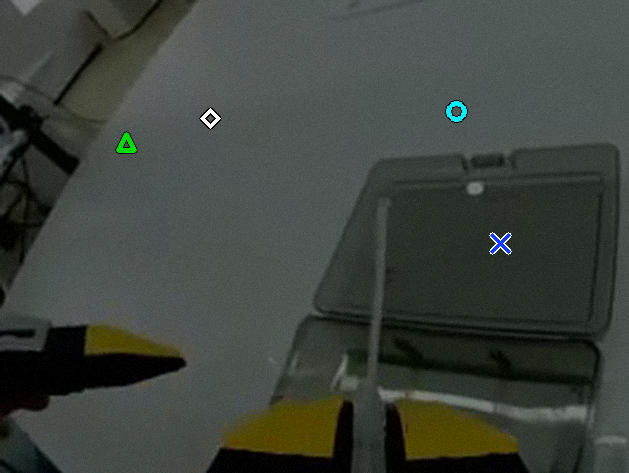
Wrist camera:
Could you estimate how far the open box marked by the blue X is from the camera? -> 25.6 centimeters
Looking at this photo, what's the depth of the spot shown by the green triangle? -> 69.9 centimeters
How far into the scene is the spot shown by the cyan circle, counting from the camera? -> 35.9 centimeters
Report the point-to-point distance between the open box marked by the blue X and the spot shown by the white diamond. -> 41.8 centimeters
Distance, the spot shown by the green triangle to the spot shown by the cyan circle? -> 52.0 centimeters
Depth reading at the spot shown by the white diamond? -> 57.7 centimeters
